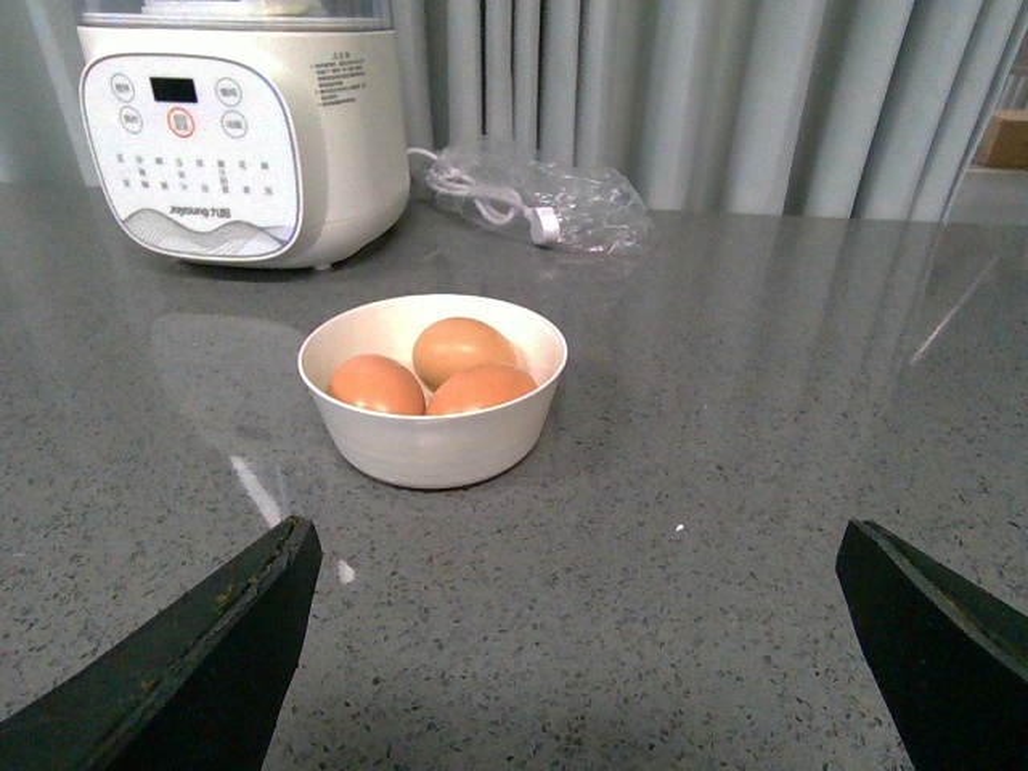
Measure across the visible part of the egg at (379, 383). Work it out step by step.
Actual span: about 4.0 cm
Endpoints: (334, 372), (423, 394)
Apparent span = sqrt((423 - 334)^2 + (394 - 372)^2) = 92 px
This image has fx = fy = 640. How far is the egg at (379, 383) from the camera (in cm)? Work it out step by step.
Depth = focal length * actual span / apparent span = 640 * 4.0 / 92 = 27.8 cm
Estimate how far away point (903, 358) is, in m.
0.391
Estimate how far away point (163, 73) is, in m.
0.395
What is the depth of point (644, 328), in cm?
42.2
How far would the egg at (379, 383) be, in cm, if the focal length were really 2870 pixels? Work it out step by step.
Depth = focal length * actual span / apparent span = 2870 * 4.0 / 92 = 124.8 cm
